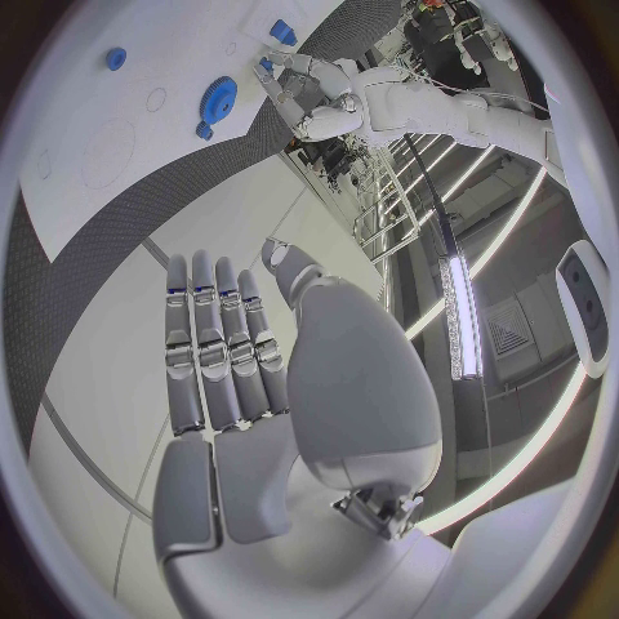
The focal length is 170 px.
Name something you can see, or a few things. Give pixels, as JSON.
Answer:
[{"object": "gear", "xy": [217, 99]}]

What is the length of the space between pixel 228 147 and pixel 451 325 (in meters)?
0.750

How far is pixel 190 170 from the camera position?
22.2 cm

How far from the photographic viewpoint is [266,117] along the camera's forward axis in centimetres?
29.7

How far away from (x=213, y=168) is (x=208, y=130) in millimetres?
135

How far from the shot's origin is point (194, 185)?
26.6 centimetres

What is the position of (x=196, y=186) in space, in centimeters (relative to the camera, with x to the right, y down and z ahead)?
(-21.6, -19.9, 27.7)

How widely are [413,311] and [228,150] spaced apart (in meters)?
2.358

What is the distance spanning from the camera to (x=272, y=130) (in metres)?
0.383

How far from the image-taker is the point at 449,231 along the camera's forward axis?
1.633 feet

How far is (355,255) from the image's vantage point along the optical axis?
122.5 cm

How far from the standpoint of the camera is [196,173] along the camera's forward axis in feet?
0.807

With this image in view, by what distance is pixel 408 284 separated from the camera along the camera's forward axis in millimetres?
2154

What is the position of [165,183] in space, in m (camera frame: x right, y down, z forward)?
(-0.209, -0.152, 0.186)
